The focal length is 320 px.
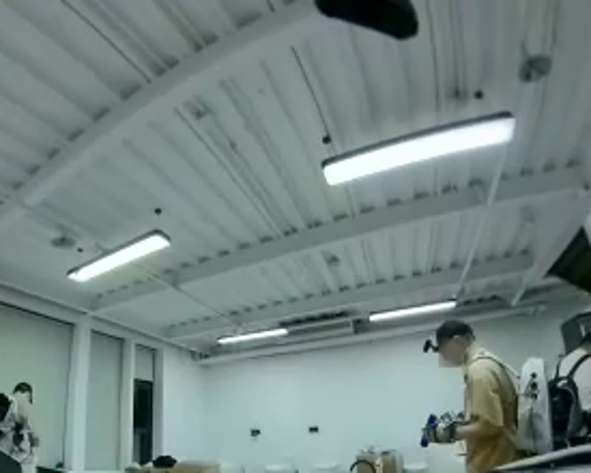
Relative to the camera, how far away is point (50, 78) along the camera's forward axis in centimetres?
141.8

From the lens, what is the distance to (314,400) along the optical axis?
511.2 cm

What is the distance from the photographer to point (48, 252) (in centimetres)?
259.0

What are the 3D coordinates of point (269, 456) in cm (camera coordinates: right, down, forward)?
(-21.2, 363.5, 472.3)

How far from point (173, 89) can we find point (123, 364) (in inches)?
160.01

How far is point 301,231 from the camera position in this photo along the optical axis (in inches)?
123.16

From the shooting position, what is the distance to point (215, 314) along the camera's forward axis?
4.67 metres

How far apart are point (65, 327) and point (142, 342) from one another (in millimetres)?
1415

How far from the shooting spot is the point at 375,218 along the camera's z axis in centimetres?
298.3

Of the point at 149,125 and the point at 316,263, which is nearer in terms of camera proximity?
the point at 149,125

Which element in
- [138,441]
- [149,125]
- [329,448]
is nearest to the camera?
[149,125]

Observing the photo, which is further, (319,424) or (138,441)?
(319,424)

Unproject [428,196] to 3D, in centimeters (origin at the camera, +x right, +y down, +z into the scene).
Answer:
(111.0, -35.8, 294.1)

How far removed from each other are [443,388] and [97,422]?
17.360 ft

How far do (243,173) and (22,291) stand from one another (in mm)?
2843

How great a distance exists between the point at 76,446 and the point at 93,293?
6.557ft

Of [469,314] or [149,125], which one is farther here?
[469,314]

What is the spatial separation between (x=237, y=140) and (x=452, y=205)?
5.867 ft

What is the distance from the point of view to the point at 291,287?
13.782 feet

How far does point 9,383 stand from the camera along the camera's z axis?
2.27m

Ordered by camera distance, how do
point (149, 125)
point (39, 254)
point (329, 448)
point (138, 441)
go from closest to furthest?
point (149, 125) → point (39, 254) → point (138, 441) → point (329, 448)

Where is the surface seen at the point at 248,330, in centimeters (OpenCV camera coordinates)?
(-69.4, 143.7, 498.1)

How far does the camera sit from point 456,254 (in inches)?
153.53
